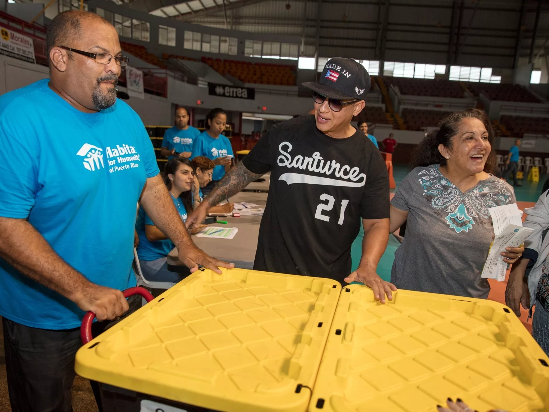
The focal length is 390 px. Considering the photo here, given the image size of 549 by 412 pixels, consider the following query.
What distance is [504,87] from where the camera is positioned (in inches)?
968

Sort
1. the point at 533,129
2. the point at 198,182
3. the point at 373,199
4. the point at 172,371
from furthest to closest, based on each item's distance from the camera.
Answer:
the point at 533,129 > the point at 198,182 > the point at 373,199 > the point at 172,371

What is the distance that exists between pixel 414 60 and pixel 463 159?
2643 centimetres

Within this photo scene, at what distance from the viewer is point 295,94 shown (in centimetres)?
2180

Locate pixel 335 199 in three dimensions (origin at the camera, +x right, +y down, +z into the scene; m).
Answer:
(0.29, -0.03, 1.87)

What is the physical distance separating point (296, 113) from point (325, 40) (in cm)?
729

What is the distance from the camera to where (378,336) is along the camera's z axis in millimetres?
1160

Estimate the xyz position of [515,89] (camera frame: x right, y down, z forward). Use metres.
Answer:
(14.86, -7.22, 24.36)

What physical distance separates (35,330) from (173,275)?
1.54m

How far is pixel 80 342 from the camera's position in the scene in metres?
1.53

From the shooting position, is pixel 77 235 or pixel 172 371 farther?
pixel 77 235

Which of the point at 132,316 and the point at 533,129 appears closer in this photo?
the point at 132,316

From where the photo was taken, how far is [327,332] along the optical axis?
1095 mm

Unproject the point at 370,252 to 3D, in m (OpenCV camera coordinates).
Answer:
(0.44, 0.21, 1.78)

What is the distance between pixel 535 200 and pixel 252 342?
12.2 m

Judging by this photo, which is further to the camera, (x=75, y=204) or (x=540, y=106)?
(x=540, y=106)

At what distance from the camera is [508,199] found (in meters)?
1.93

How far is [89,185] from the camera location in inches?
52.9

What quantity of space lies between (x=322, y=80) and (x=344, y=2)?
25.7 m

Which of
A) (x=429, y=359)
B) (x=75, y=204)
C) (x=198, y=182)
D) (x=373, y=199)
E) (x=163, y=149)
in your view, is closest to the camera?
(x=429, y=359)

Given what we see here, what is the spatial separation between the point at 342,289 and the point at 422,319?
275 mm

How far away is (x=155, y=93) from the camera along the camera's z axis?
14.6 meters

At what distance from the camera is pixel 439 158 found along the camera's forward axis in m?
2.16
